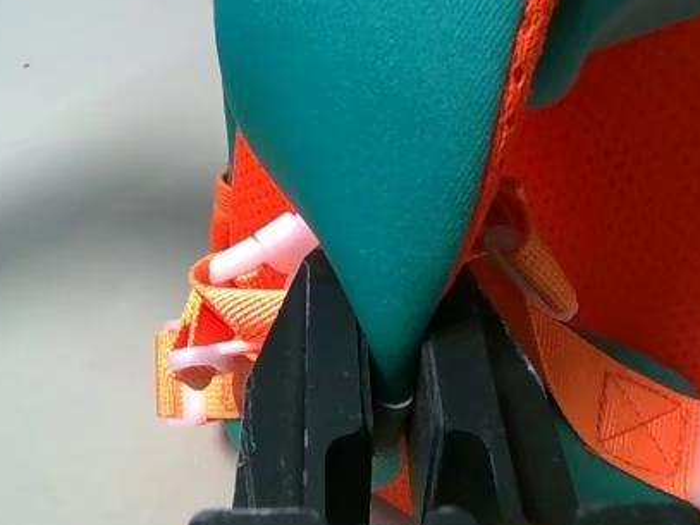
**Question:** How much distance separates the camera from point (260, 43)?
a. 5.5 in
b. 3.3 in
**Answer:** b

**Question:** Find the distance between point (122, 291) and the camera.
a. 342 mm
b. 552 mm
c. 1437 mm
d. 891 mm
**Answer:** a

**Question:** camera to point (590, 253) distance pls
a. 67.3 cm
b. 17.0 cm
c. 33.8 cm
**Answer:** b

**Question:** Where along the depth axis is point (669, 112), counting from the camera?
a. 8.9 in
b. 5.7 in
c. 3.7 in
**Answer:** b

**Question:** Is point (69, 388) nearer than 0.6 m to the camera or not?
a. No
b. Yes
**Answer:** b

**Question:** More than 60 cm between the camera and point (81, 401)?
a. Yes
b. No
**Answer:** b

